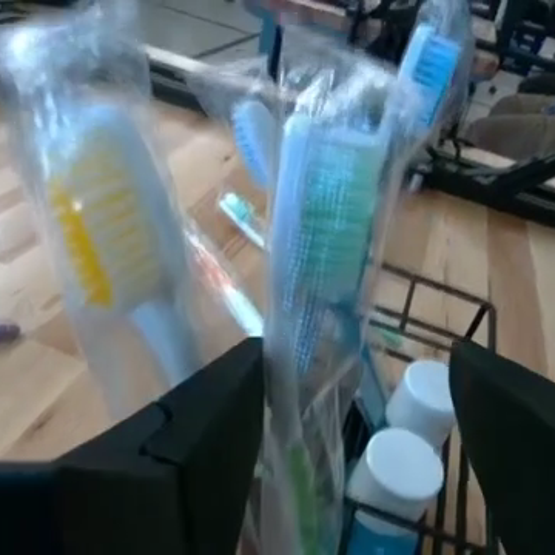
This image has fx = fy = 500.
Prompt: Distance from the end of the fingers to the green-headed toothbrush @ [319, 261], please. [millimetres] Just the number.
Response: 27

